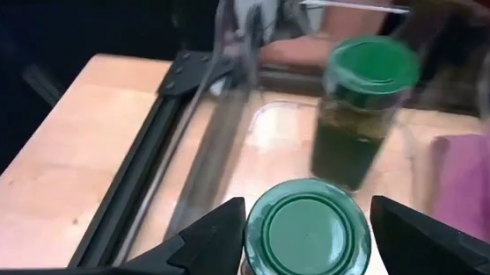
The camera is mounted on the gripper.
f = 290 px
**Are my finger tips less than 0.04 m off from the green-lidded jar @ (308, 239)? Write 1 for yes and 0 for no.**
1

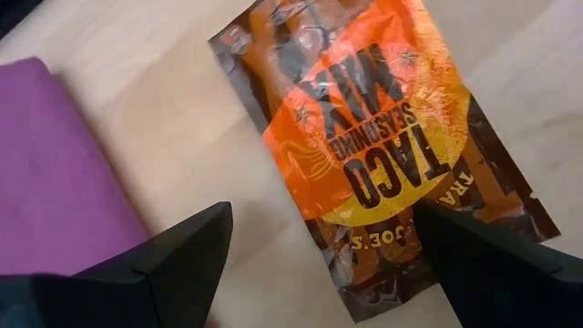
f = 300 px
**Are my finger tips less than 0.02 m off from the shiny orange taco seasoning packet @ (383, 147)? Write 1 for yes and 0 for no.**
0

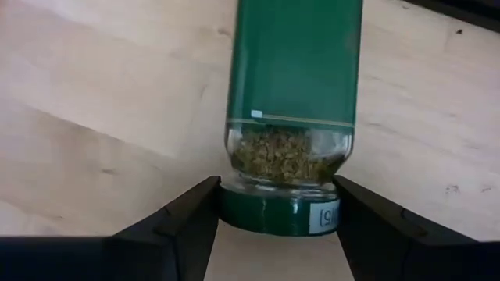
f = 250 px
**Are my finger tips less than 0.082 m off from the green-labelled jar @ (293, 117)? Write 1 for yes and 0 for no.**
1

